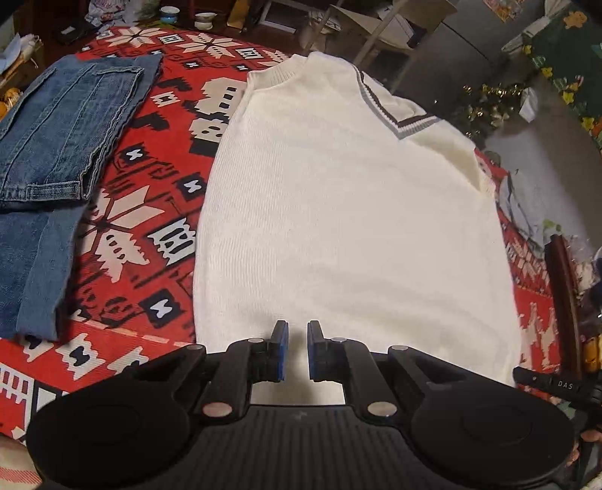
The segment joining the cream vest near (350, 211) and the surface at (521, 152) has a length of 1.56 m.
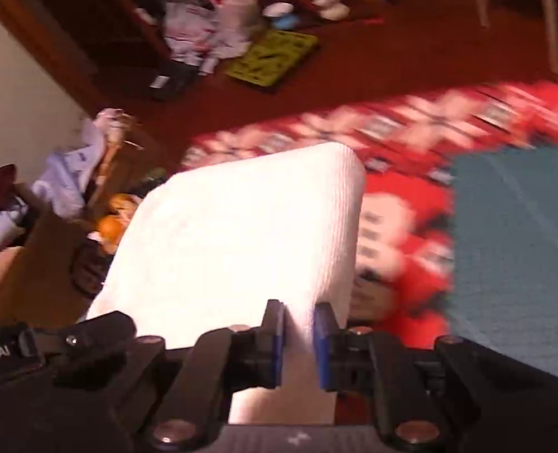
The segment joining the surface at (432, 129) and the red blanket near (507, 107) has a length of 0.09 m.
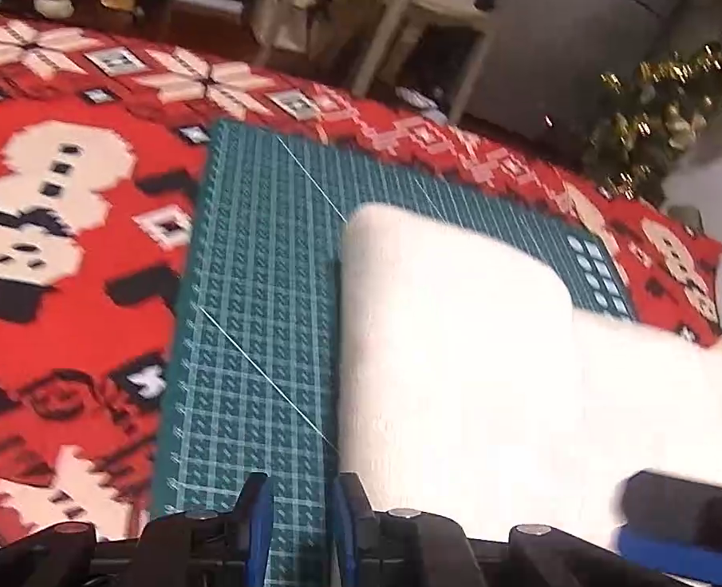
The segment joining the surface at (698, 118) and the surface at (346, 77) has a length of 1.02 m.
